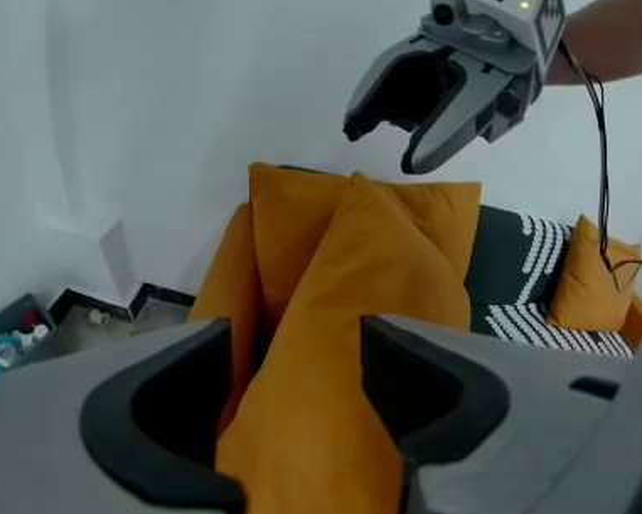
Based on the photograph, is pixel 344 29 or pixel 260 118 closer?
pixel 344 29

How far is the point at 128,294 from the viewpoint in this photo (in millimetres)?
885

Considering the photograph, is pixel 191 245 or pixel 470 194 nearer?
pixel 470 194

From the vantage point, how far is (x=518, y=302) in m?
0.814

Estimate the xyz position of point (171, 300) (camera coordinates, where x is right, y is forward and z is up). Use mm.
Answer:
(-638, 1010, -212)

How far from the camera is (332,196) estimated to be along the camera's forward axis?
0.420 metres

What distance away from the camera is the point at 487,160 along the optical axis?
0.615 meters

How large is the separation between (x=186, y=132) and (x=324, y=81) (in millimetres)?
349

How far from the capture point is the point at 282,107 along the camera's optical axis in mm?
489

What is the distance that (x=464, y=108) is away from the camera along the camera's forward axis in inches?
5.21

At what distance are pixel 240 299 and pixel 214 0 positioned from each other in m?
0.585

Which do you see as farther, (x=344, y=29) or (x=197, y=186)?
(x=197, y=186)

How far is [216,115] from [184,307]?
86.8cm

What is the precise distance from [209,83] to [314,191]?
0.346m

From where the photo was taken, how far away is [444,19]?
0.141 meters

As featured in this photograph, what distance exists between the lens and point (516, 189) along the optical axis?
68.8 centimetres

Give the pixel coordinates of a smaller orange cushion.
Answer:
[597, 277]

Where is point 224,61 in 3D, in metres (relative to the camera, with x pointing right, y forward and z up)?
(-0.200, 0.405, 0.403)
